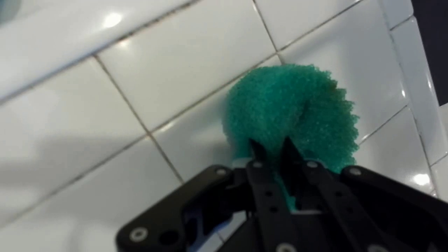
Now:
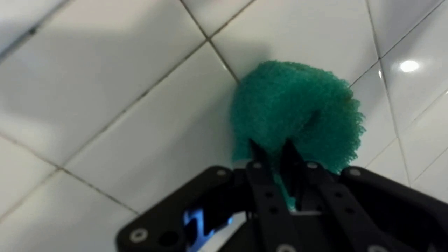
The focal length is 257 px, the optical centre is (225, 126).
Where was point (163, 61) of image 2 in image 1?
[109, 151]
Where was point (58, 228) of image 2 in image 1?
out of view
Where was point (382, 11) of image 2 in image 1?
hidden
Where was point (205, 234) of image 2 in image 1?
on the gripper
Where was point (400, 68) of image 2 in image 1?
hidden
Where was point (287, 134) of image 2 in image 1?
moved
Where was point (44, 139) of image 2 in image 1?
out of view
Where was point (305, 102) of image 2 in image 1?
moved
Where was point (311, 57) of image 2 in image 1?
hidden
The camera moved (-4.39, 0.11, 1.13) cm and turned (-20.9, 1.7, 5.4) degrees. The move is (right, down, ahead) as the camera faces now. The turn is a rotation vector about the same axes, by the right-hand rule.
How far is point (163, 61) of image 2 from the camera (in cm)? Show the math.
In image 1: (109, 151)
Lens distortion: small
Without the rotation = (109, 151) rotated by (20.9, -1.7, -5.4) degrees = (95, 67)
Shift in x = 95 − 163 = -68 px
Pixels from centre = 95 − 225 = -130 px
Depth = (focal length × move right − pixels from centre × move ahead) / shift = (257 × (-4.39) − (-130) × 1.13) / (-68) = (-1128.23 − (-146.9)) / (-68) = -981.33 / (-68) = 14.4 cm
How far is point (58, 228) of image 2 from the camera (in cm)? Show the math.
In image 1: out of view, so can't triangulate
Depth ≈ 16.1 cm
